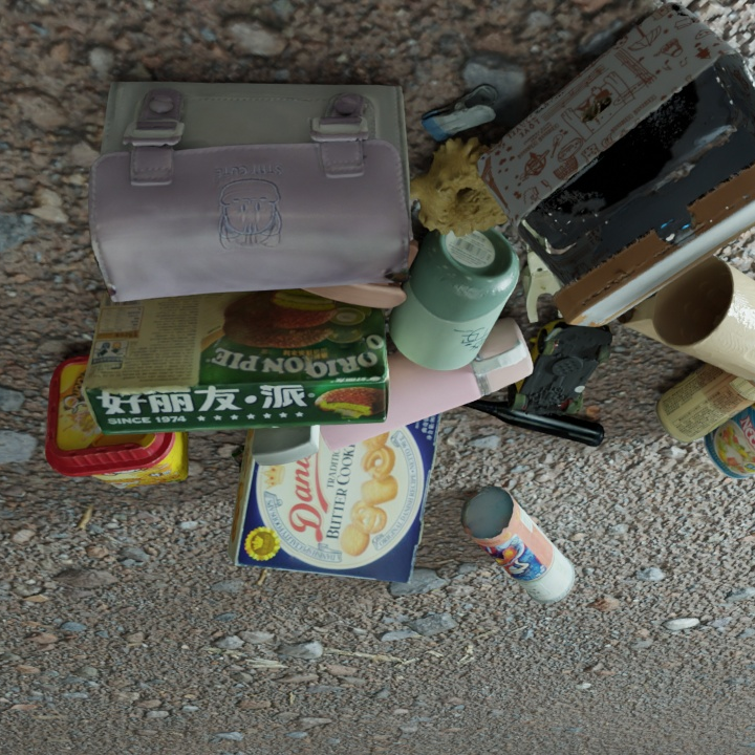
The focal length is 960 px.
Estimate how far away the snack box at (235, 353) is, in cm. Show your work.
Opposite edges: (86, 366), (386, 355)
Physical span across the line of sight: about 25.1 cm
Span in the image = sqrt((386 - 86)^2 + (366 - 355)^2) = 300 px
Depth = focal length * physical span / span in the image = 960 * 25.1 / 300 = 80.3 cm
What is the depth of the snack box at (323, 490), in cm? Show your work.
Opposite edges: (237, 498), (426, 498)
Physical span across the line of sight: about 18.4 cm
Span in the image = 426 - 237 = 189 px
Depth = focal length * physical span / span in the image = 960 * 18.4 / 189 = 93.5 cm
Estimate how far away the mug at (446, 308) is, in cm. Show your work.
Opposite edges: (493, 229), (430, 369)
Physical span across the line of sight: about 12.7 cm
Span in the image = sqrt((493 - 430)^2 + (369 - 229)^2) = 154 px
Depth = focal length * physical span / span in the image = 960 * 12.7 / 154 = 79.2 cm
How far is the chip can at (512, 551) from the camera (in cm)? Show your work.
Opposite edges: (472, 496), (564, 598)
Physical span across the line of sight: about 16.9 cm
Span in the image = sqrt((564 - 472)^2 + (598 - 496)^2) = 137 px
Depth = focal length * physical span / span in the image = 960 * 16.9 / 137 = 118.4 cm
